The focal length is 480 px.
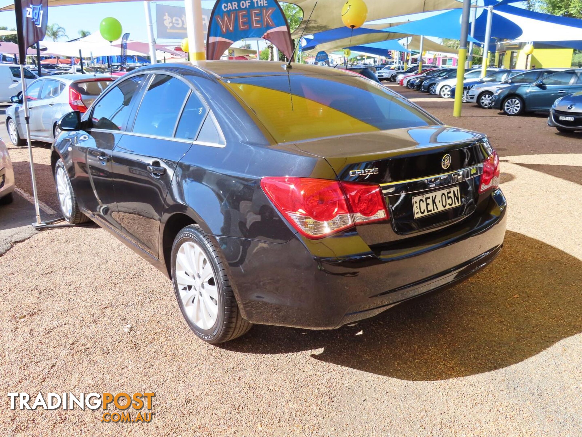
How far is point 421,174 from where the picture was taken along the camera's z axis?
237 cm

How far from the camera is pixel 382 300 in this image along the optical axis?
2328 millimetres

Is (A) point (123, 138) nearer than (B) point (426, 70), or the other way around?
(A) point (123, 138)

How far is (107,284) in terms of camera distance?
3697 millimetres

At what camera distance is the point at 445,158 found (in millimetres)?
2475

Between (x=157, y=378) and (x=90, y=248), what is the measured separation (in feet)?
7.39

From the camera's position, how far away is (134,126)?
3.48 m

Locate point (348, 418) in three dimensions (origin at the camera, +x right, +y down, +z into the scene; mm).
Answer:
(271, 941, 2270)

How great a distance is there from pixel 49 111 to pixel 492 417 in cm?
954

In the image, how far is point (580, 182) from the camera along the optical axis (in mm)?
6492

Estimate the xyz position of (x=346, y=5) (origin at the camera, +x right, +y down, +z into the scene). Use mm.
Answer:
(1741, -6674, 15102)

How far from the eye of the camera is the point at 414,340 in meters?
2.88

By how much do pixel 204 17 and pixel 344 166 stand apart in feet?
55.2

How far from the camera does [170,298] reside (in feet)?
11.3

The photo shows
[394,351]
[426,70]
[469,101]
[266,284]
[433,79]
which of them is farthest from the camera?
[426,70]

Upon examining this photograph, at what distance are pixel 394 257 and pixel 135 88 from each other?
8.00 feet

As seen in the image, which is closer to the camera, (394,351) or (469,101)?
(394,351)

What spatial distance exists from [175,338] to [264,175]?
1281 millimetres

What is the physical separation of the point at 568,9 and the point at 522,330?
56753mm

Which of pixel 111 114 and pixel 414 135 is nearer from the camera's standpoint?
pixel 414 135

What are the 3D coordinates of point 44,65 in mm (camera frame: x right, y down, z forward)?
(-28004, -17446, 54781)

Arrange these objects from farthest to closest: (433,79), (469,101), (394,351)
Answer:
(433,79), (469,101), (394,351)

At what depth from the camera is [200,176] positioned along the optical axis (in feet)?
8.62
